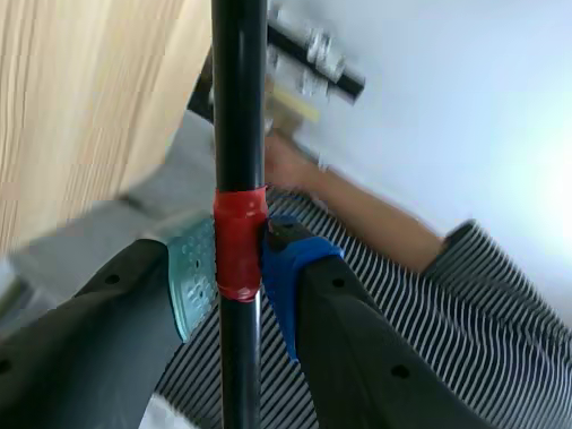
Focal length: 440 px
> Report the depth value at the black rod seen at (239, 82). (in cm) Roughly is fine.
10 cm
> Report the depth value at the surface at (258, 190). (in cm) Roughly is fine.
12 cm
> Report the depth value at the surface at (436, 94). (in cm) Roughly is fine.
162 cm
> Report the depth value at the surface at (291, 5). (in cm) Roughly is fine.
165 cm
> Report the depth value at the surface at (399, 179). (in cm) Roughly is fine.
224 cm
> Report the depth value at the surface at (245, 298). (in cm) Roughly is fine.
12 cm
